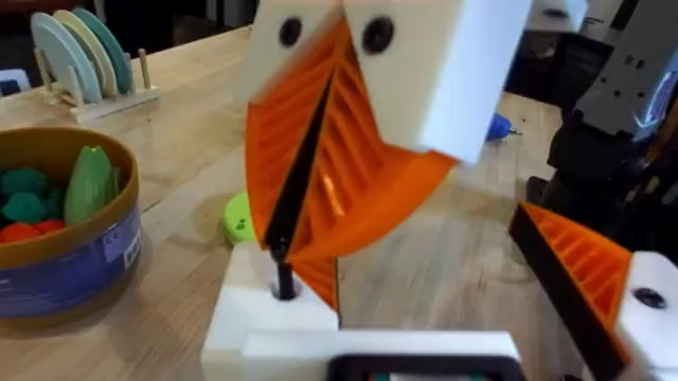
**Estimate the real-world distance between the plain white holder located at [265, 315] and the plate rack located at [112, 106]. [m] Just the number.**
0.527

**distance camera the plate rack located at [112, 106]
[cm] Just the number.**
53.3

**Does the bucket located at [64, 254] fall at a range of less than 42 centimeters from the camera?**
Yep

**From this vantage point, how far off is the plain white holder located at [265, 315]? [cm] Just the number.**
12.1

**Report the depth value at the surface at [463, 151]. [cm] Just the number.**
12.1

